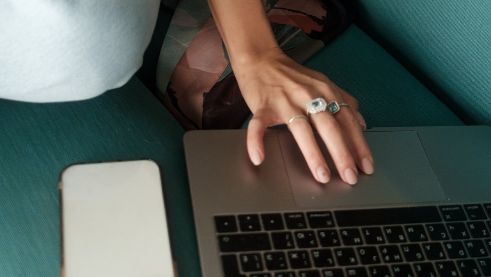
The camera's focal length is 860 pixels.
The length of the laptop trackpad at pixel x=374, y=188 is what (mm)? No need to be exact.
I'd say 133 mm.

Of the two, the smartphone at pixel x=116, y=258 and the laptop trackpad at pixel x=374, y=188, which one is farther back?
The laptop trackpad is farther.

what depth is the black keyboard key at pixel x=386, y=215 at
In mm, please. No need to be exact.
It's roughly 770 mm from the lens.

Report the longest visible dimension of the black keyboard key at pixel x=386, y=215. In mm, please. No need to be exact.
around 92 mm

